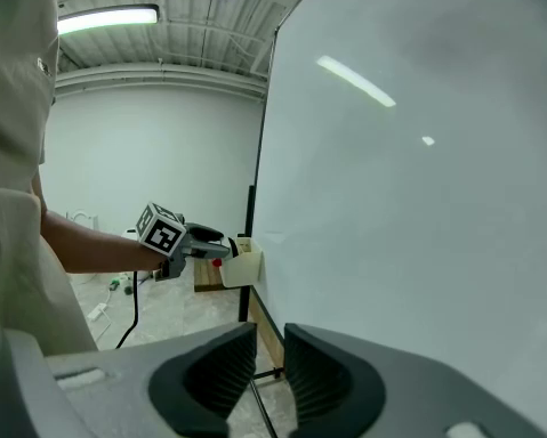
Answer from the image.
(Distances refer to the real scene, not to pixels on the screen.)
Distance (pixel <206, 154>, pixel <155, 243>) = 244.9 cm.
measured depth of pixel <383, 309> = 14.7 cm.
pixel <346, 96> to pixel <383, 309> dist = 27.0 cm.
closer to camera (pixel <155, 243> vs pixel <346, 96>) = Pixel <346, 96>.
pixel <184, 193> depth estimate = 233.5 cm.
farthest of pixel <206, 154> and pixel <359, 185> = Pixel <206, 154>.
pixel <178, 95> distance from lens = 202.0 cm.
